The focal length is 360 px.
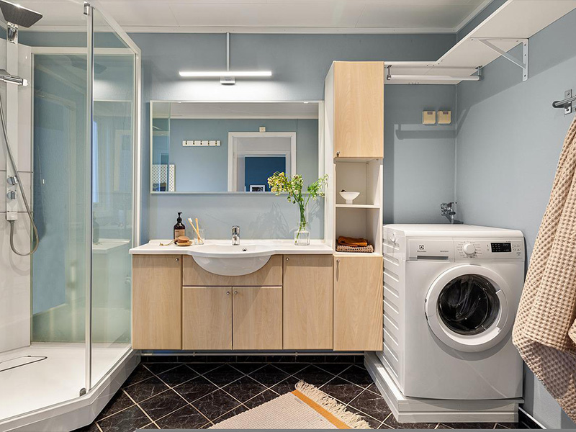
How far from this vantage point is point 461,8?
2.52 m

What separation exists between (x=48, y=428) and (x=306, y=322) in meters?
1.49

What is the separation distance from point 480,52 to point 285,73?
4.29 ft

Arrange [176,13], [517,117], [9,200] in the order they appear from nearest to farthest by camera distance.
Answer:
[9,200]
[517,117]
[176,13]

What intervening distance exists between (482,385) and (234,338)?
4.75 feet

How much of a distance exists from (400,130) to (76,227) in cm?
230

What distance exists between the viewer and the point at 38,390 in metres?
1.75

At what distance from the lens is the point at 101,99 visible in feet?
6.64

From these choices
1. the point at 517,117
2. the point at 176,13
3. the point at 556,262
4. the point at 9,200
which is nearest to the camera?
the point at 556,262

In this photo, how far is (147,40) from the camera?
271 cm

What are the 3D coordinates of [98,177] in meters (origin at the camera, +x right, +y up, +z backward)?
(-1.08, 0.22, -2.00)

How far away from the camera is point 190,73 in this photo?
2.67 metres

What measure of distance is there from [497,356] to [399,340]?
0.50m

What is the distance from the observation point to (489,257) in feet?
6.42

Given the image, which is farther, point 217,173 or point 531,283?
point 217,173

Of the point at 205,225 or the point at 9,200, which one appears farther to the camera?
the point at 205,225

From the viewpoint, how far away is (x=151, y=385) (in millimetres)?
2271

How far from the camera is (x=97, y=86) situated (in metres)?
1.96

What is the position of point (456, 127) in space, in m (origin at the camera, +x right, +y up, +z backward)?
(1.28, 0.67, -2.80)

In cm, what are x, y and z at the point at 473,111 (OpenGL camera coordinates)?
(129, 73, -257)

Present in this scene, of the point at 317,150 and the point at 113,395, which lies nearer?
the point at 113,395

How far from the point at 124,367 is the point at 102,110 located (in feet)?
5.23

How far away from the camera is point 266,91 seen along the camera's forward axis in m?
2.77
